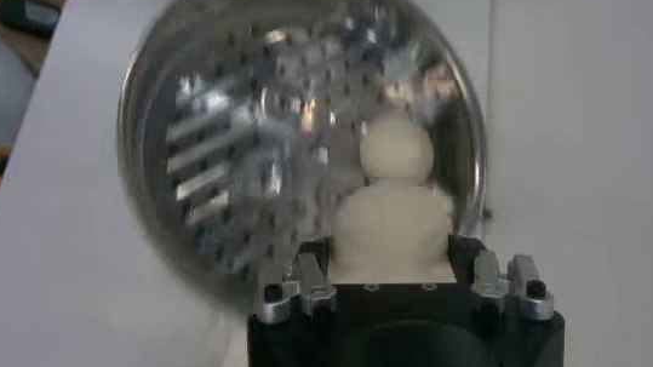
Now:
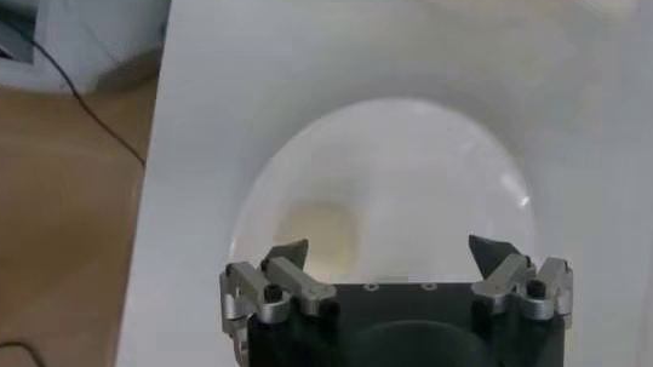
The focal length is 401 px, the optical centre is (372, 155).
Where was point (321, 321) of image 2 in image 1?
on the gripper
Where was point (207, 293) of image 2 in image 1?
out of view
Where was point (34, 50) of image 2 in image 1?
out of view
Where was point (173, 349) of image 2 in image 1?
out of view
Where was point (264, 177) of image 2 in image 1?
out of view
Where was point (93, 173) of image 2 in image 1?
out of view
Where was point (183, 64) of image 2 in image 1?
out of view
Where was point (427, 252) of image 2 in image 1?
out of view
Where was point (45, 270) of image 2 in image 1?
out of view
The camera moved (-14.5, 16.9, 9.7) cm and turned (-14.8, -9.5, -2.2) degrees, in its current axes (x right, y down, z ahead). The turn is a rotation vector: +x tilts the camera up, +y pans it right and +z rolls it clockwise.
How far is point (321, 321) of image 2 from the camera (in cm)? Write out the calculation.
In image 1: it moves with the camera, so can't triangulate
Depth ≈ 14.7 cm
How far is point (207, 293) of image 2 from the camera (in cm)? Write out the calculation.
In image 1: out of view, so can't triangulate
Depth ≈ 36.6 cm
